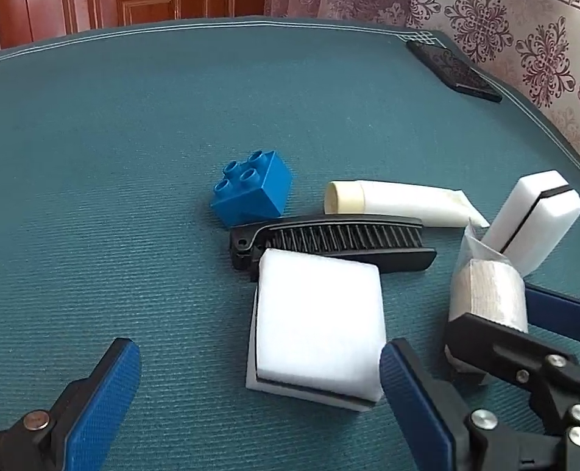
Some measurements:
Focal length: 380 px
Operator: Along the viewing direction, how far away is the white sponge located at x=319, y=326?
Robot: 12.7 centimeters, roughly.
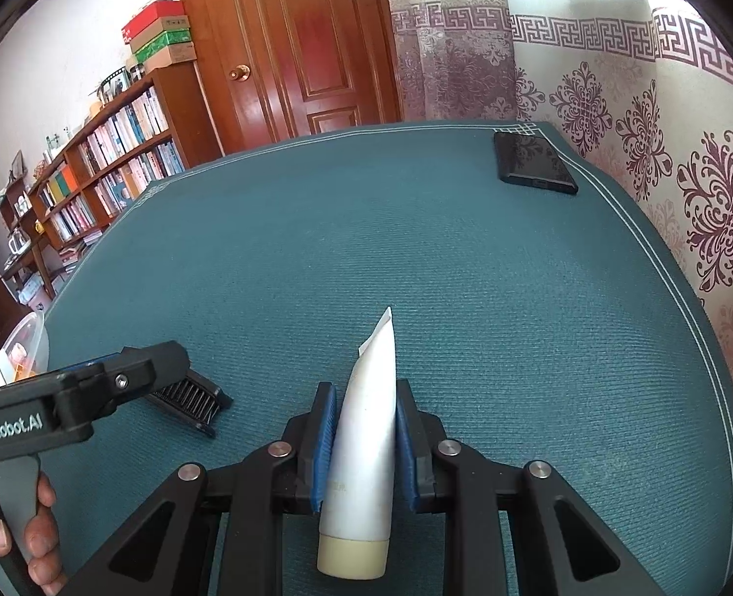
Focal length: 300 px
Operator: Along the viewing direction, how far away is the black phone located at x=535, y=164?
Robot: 24.4 centimeters, roughly.
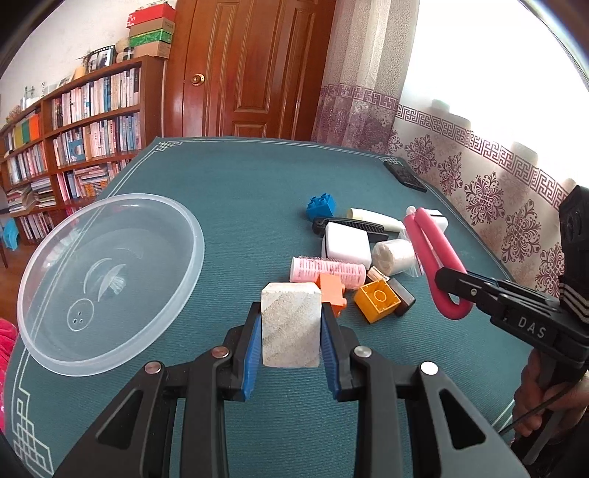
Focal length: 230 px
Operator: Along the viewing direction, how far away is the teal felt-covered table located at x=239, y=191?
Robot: 33.2 centimeters, roughly.
